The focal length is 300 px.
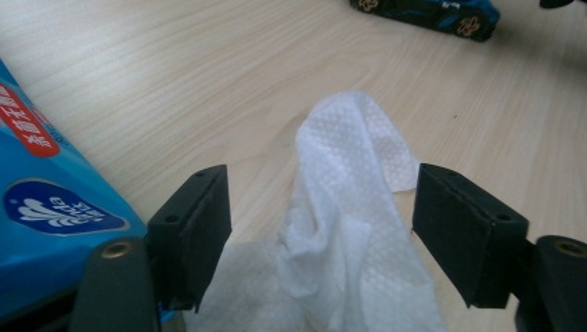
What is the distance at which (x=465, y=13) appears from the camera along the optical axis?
0.834 feet

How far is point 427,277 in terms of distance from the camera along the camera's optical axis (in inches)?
4.55

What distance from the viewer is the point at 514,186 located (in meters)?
0.18

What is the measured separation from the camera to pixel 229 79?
0.20 m

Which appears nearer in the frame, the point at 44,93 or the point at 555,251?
the point at 555,251

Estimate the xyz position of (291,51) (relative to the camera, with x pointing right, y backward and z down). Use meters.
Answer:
(-0.002, -0.223, -0.085)

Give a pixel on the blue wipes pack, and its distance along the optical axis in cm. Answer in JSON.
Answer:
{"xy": [49, 208], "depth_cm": 9.5}

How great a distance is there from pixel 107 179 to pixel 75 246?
0.249 ft

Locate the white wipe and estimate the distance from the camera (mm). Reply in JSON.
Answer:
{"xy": [349, 228], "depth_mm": 119}

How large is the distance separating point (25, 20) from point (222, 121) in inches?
6.29

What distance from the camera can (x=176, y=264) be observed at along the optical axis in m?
0.07

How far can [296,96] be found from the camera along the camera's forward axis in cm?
19.7

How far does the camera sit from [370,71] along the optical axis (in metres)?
0.22

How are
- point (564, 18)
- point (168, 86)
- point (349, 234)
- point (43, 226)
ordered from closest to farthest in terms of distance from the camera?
point (43, 226) → point (349, 234) → point (168, 86) → point (564, 18)

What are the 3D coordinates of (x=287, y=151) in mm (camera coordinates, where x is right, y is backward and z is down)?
(-4, -170, -8)

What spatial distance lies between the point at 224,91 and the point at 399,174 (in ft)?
0.38

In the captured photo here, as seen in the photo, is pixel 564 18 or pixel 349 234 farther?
pixel 564 18

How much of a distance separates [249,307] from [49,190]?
0.09 meters

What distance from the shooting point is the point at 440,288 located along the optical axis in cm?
13.7
